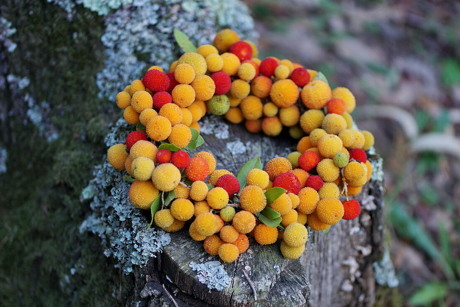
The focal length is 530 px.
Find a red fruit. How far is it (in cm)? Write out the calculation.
Position in the image: (288, 182)
Endpoints: (275, 178), (300, 187)
Size in pixels = sqrt((300 - 275)^2 + (187 - 178)^2) = 27 px
Physical size ≈ 2.0 cm
Distance from the camera = focal length * physical size / size in pixels = 530 * 2.0 / 27 = 39.3 cm
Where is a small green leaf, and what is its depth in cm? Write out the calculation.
Position in the image: (429, 293)
Endpoints: (410, 302), (447, 286)
Size in pixels = sqrt((447 - 410)^2 + (302 - 286)^2) = 40 px
Physical size ≈ 5.4 cm
Distance from the camera = focal length * physical size / size in pixels = 530 * 5.4 / 40 = 71.5 cm
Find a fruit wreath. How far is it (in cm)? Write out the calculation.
Position in the image: (254, 184)
Endpoints: (125, 119), (366, 180)
Size in pixels = sqrt((366 - 125)^2 + (180 - 119)^2) = 249 px
Physical size ≈ 19.8 cm
Distance from the camera = focal length * physical size / size in pixels = 530 * 19.8 / 249 = 42.1 cm
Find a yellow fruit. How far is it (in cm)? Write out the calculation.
Position in the image: (142, 194)
Endpoints: (136, 180), (149, 208)
Size in pixels = sqrt((149 - 136)^2 + (208 - 180)^2) = 31 px
Physical size ≈ 2.3 cm
Distance from the camera = focal length * physical size / size in pixels = 530 * 2.3 / 31 = 39.3 cm
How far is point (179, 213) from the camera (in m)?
0.385
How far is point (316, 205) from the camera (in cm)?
41.5
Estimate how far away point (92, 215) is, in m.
0.479
